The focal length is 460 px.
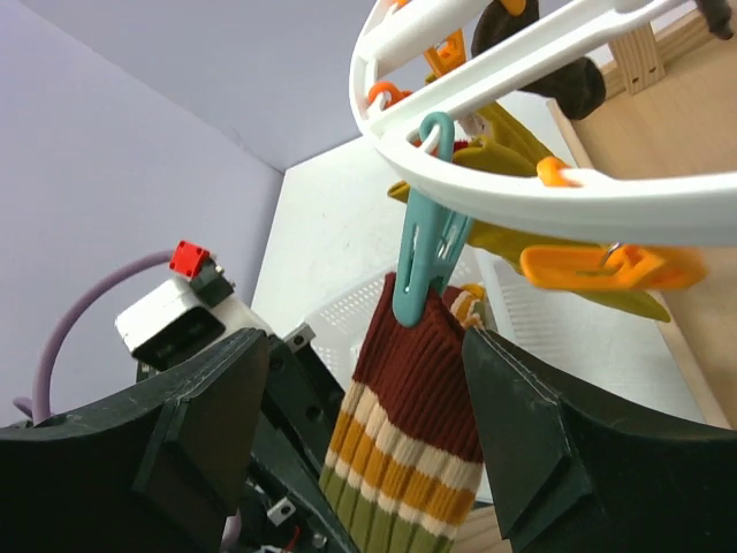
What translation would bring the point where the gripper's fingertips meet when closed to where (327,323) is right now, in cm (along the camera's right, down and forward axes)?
(-6.1, 6.1, 60.4)

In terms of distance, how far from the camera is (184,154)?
100.6 centimetres

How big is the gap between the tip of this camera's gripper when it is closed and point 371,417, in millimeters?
52

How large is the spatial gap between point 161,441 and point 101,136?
3.186 feet

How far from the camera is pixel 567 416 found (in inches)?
3.01

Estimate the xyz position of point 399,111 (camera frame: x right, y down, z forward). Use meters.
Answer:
(0.012, -0.062, 0.170)

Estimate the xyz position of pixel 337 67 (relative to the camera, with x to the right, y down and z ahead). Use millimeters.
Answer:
(-55, -400, 870)

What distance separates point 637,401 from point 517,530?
18.61 inches

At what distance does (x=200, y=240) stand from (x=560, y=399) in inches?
40.07

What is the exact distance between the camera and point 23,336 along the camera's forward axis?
0.727 meters

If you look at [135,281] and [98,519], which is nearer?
[98,519]

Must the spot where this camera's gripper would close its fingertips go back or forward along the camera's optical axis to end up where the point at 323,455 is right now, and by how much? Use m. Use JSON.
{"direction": "forward", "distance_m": 0.077}

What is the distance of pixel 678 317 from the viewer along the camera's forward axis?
0.485 meters

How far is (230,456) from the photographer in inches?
4.70

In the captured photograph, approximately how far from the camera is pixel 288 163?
1.185 metres

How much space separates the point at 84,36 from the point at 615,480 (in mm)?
1094

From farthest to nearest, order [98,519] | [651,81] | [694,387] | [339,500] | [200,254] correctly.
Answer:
[651,81] → [694,387] → [200,254] → [339,500] → [98,519]

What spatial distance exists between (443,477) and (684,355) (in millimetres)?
382

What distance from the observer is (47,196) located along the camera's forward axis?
784mm

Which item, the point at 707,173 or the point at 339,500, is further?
the point at 707,173

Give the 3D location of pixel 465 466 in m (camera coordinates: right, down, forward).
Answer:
(0.036, 0.069, 0.163)

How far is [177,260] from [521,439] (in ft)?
0.648

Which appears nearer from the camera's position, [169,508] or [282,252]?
[169,508]

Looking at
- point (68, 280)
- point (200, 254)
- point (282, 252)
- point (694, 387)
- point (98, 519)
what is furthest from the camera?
point (282, 252)

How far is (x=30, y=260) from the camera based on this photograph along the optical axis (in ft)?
2.462

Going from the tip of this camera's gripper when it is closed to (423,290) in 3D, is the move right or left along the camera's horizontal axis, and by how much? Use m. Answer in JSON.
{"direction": "right", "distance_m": 0.023}

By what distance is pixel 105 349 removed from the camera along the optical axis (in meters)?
0.824
